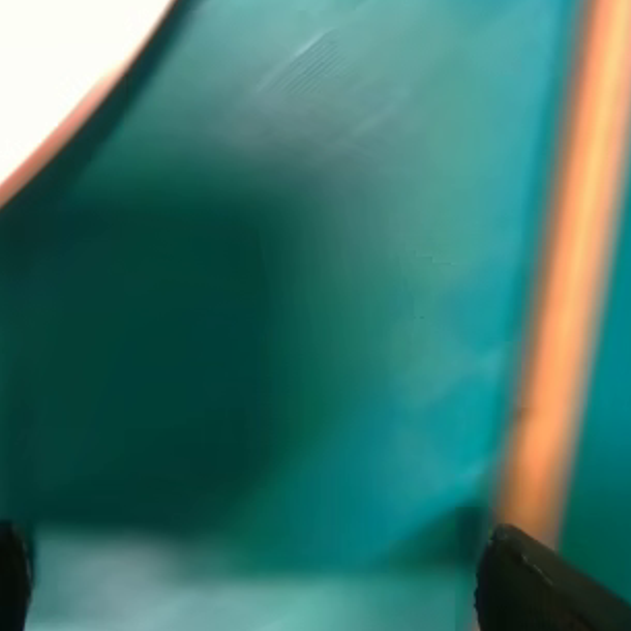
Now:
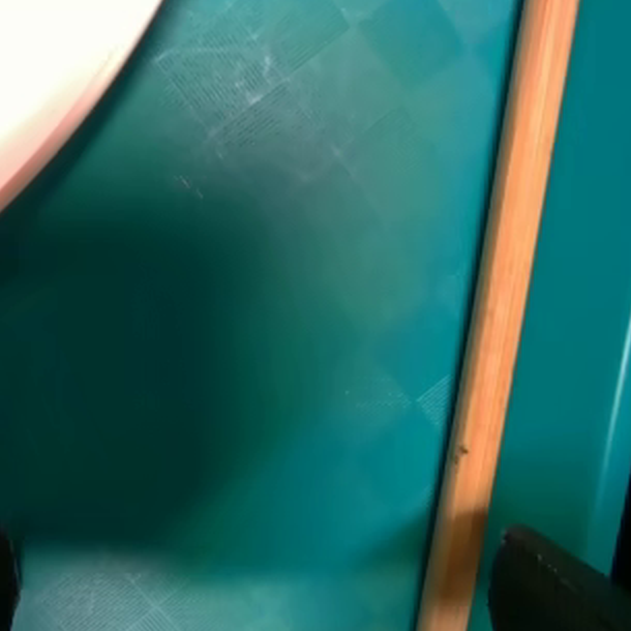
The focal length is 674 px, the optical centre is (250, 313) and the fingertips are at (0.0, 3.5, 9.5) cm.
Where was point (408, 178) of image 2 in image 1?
[467, 126]
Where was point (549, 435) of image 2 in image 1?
[618, 412]
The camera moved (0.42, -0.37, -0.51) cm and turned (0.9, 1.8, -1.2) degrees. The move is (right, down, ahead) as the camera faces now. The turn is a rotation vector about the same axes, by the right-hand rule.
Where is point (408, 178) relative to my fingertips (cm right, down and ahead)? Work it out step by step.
Same point in image 1: (467, 126)
Lens distortion: small
Without the rotation = (467, 126) rotated by (-0.9, -1.8, 1.2) degrees = (447, 143)
Shift in x = 447 - 408 = 39 px
Pixels from centre = 447 - 250 = 197 px
Depth = (focal length * move right - pixels from centre * move ahead) / shift = (674 * 0.42 - 197 * (-0.51)) / 39 = (283.08 - (-100.47)) / 39 = 383.55 / 39 = 9.8 cm
Right of the camera = (x - centre x) * depth / focal length = (408 - 250) * 9.8 / 674 = 2.3 cm
Down from the camera = (y - centre y) * depth / focal length = (178 - 313) * 9.8 / 674 = -2.0 cm
Offset = (right, down, depth) - fingertips = (2.3, -2.0, 9.8) - (0.0, 3.5, 9.5) = (2.3, -5.5, 0.3) cm
Is that point where the fingertips would close? no
